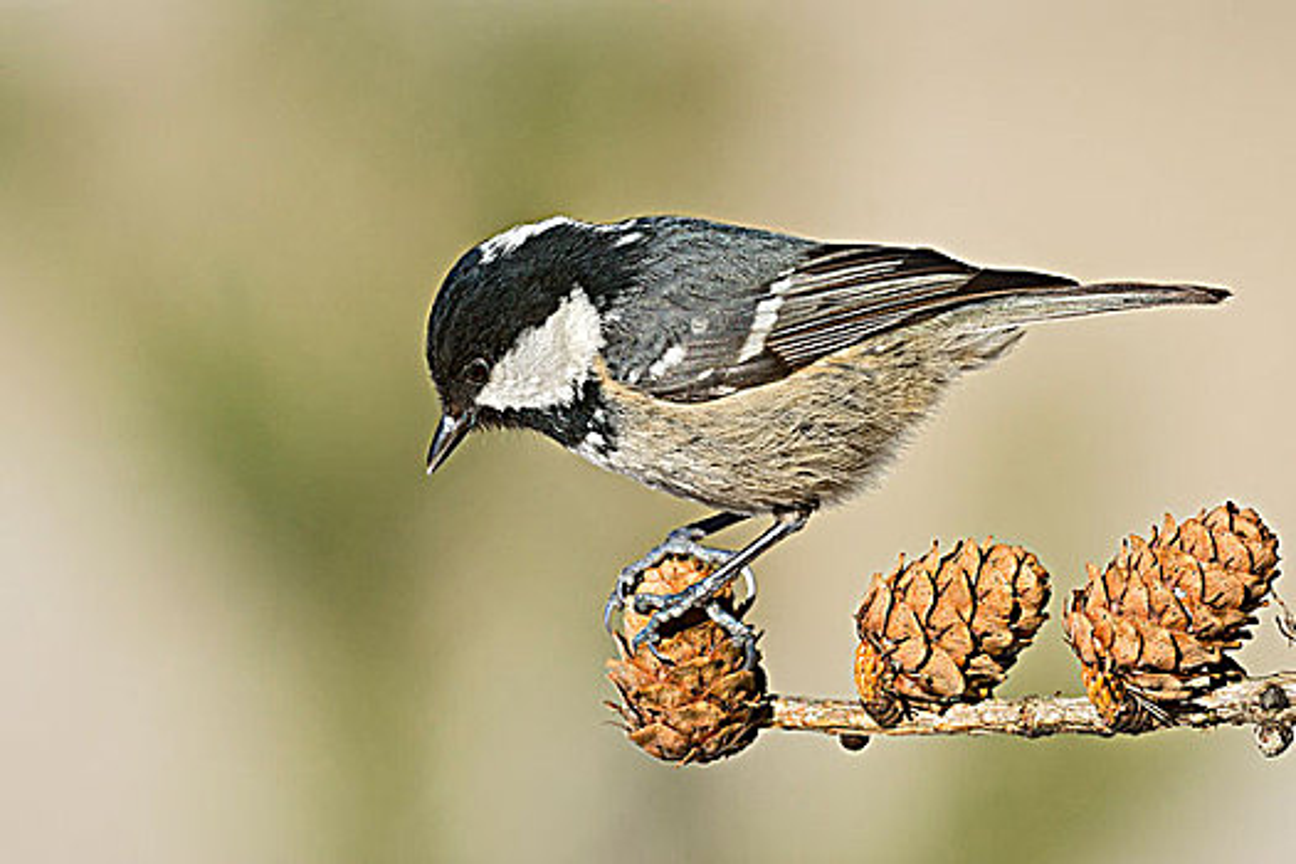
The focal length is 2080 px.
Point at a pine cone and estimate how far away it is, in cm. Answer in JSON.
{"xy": [1171, 613], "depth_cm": 22.7}
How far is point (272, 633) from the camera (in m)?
0.397
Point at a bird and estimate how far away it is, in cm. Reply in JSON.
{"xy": [724, 364], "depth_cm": 32.4}
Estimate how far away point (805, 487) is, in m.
0.320
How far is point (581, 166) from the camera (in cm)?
42.2
